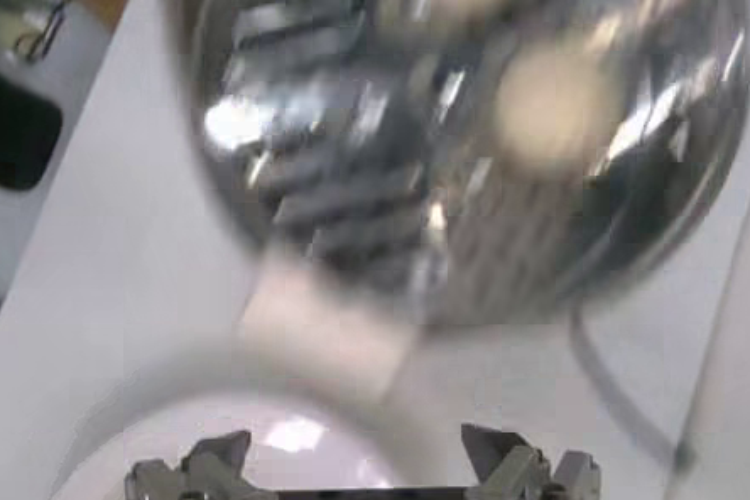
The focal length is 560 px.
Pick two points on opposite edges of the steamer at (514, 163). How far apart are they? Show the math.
Real span ≈ 26.9 cm
Opposite edges: (203, 163), (732, 163)
Span in the image = 732 - 203 = 529 px
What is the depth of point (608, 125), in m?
0.31
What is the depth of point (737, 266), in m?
0.53
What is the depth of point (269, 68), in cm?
31.7
